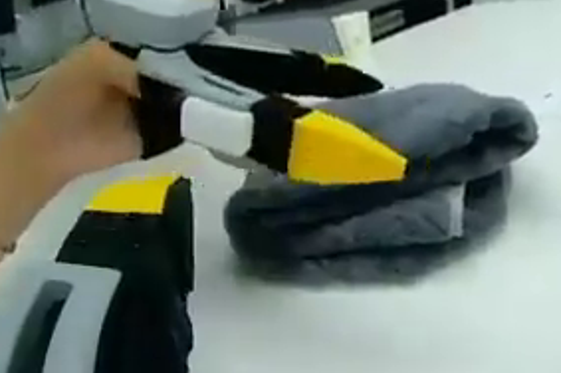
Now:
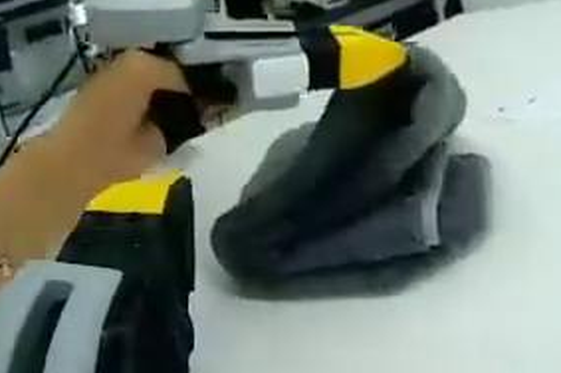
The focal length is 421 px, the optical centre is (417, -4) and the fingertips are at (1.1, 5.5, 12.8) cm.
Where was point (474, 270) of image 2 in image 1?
[490, 262]
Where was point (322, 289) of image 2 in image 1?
[335, 273]
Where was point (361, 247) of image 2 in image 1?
[377, 233]
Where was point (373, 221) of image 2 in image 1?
[390, 209]
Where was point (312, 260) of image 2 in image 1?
[326, 244]
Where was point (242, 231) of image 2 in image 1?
[254, 210]
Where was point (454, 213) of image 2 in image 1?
[471, 204]
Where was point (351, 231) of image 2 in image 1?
[367, 217]
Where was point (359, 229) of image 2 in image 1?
[375, 215]
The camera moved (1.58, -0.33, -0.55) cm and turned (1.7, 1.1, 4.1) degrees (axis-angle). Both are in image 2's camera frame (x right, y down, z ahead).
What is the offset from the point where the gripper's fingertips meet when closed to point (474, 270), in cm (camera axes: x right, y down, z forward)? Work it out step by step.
Same point in image 1: (490, 262)
Lens distortion: too large to triangulate
Depth by eye ≈ 20.2 cm
Right of the camera ≈ 3.2 cm
Down from the camera ≈ 15.7 cm
Offset = (right, down, depth) - fingertips = (3.2, 15.7, 20.2) - (1.1, 5.5, 12.8) = (2.1, 10.2, 7.4) cm
If I closed now, would that point be between the fingertips? no
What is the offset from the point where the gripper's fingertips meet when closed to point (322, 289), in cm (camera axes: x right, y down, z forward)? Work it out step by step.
Same point in image 1: (335, 273)
Lens distortion: too large to triangulate
Depth by eye ≈ 21.0 cm
Right of the camera ≈ -5.9 cm
Down from the camera ≈ 18.2 cm
Offset = (right, down, depth) - fingertips = (-5.9, 18.2, 21.0) - (1.1, 5.5, 12.8) = (-7.0, 12.7, 8.2) cm
If I closed now, would that point be between the fingertips? no
